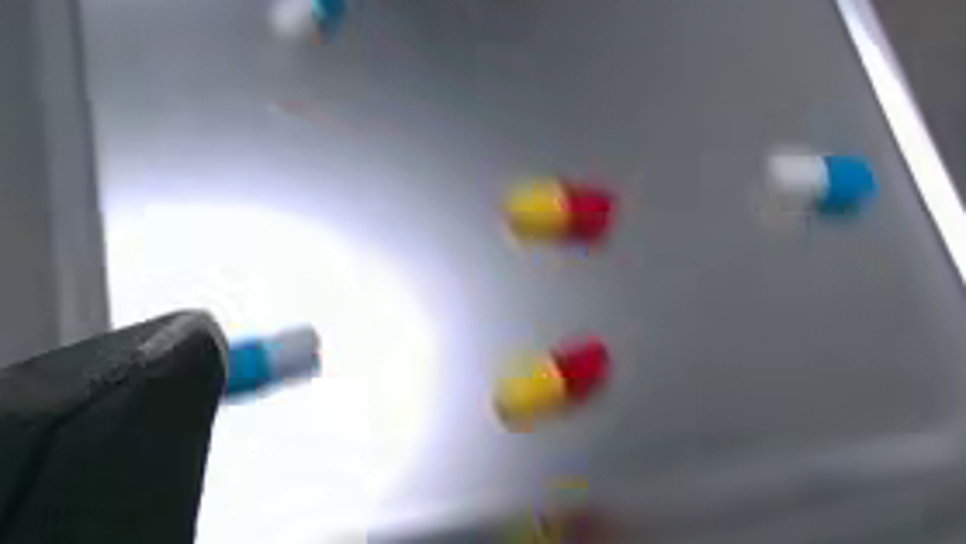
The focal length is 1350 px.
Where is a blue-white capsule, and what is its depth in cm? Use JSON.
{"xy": [815, 181], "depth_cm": 25.5}
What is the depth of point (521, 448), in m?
0.220
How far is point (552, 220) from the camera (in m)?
0.239
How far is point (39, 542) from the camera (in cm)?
6.9
